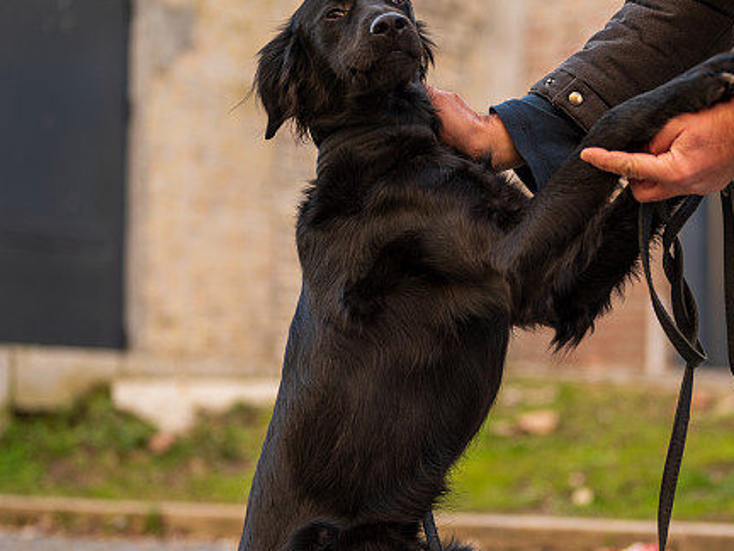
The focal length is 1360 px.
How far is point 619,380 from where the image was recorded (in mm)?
9354

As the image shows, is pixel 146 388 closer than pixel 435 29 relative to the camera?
Yes

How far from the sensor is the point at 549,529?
20.0 ft

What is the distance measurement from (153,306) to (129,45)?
78.8 inches

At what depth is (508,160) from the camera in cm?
277

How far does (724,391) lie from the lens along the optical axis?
8470 millimetres

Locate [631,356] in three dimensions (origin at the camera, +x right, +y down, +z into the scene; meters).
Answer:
(2.17, 0.66, 11.00)

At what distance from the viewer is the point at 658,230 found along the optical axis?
248 centimetres

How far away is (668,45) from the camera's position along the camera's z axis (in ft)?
9.02

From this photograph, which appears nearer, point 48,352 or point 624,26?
point 624,26

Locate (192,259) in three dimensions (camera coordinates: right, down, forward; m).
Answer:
(-1.34, -0.12, 10.68)

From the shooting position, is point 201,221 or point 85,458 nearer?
point 85,458

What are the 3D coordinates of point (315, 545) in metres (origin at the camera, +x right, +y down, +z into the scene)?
(-0.10, 0.51, 2.58)

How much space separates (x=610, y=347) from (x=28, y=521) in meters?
5.35

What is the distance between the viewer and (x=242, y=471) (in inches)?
327

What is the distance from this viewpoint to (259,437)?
8.73 metres

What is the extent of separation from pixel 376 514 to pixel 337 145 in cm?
79

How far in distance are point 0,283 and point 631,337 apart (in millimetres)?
4898

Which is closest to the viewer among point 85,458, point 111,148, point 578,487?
point 578,487

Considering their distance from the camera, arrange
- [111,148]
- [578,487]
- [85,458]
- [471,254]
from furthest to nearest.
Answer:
[111,148] > [85,458] > [578,487] > [471,254]

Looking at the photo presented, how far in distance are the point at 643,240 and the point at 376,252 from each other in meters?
0.53

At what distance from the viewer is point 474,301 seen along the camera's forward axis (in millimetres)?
2568

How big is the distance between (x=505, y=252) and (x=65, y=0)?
835 cm
